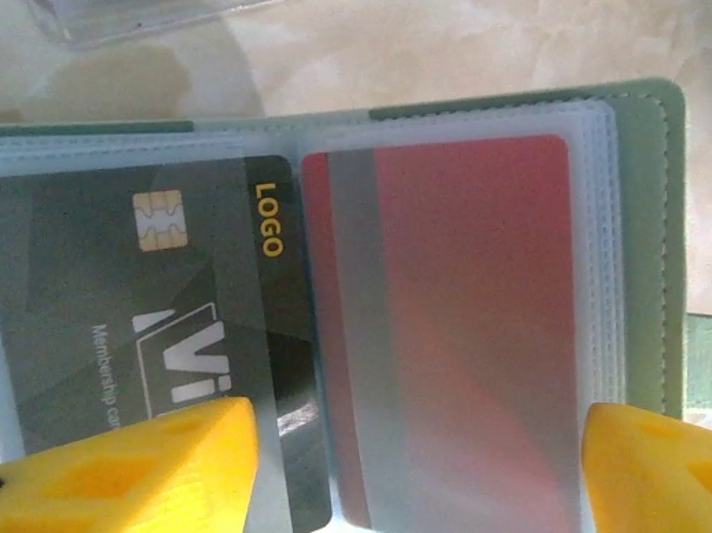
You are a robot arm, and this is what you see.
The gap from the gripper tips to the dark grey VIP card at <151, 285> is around 5.6 cm.
